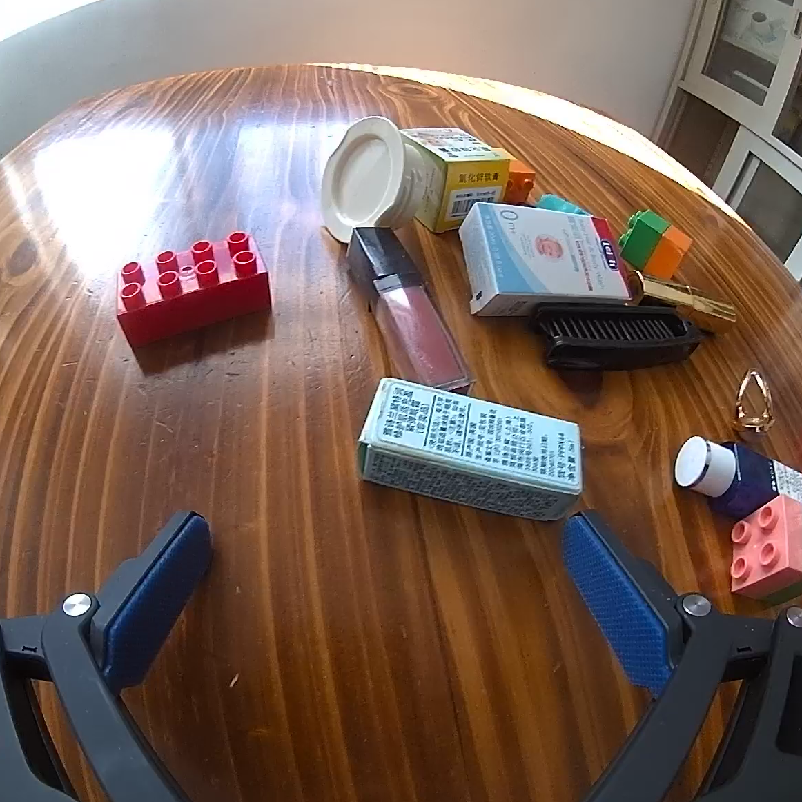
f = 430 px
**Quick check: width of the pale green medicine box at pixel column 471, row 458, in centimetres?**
approximately 3.2 centimetres

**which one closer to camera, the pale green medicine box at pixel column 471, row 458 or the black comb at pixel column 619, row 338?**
the pale green medicine box

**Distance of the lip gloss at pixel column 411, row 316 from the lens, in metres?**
approximately 0.149 metres

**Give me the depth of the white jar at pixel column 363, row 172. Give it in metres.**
approximately 0.191 metres

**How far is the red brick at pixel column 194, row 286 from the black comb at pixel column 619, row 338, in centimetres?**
approximately 18.0 centimetres

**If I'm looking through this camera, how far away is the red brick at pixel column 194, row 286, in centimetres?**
approximately 15.0 centimetres

